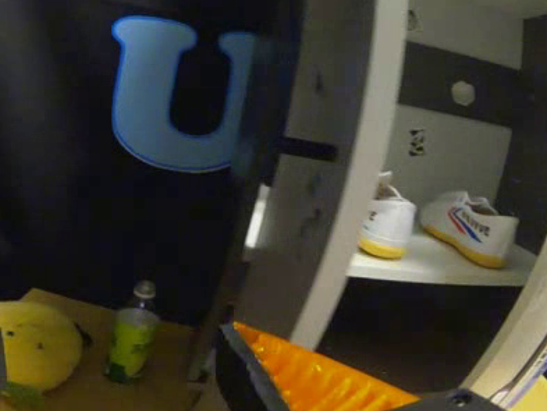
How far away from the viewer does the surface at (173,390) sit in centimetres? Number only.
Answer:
65
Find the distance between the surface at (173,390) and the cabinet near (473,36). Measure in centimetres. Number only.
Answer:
86
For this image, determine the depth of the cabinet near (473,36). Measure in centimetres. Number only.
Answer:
74
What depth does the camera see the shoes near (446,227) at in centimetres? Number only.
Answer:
66
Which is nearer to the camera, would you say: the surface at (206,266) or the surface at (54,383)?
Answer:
surface at (54,383)
